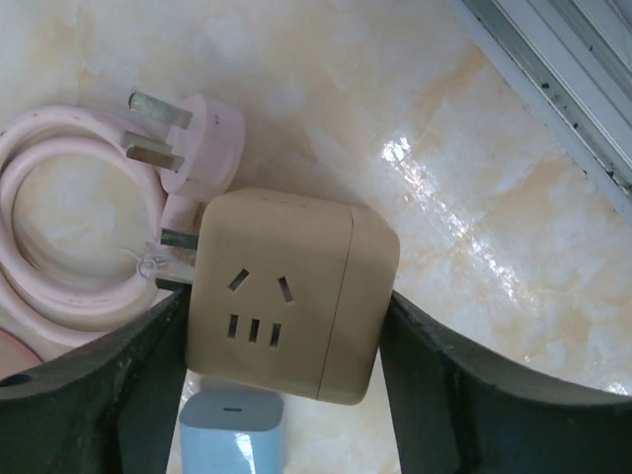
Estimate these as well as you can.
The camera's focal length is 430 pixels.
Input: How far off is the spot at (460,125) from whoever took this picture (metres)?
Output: 0.167 metres
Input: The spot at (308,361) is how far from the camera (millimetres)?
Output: 125 millimetres
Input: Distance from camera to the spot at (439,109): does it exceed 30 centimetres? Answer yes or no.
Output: no
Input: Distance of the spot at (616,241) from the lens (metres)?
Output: 0.172 metres
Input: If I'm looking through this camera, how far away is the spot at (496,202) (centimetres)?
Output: 17.1 centimetres
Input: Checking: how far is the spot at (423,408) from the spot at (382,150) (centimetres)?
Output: 10.2 centimetres
